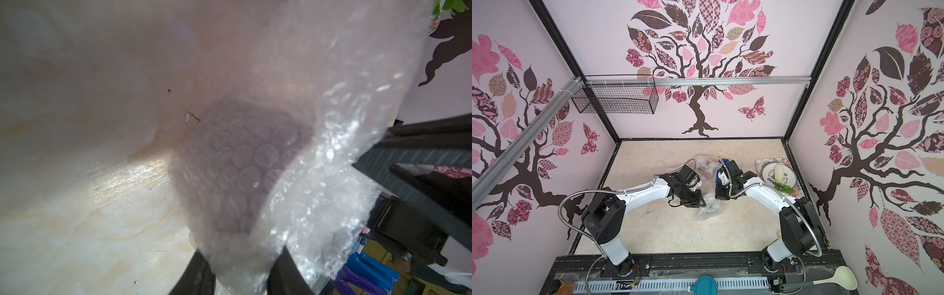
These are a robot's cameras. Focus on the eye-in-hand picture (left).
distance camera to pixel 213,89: 12.5cm
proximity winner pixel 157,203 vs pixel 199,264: pixel 199,264
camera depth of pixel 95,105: 9.0cm
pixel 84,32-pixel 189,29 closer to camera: pixel 84,32
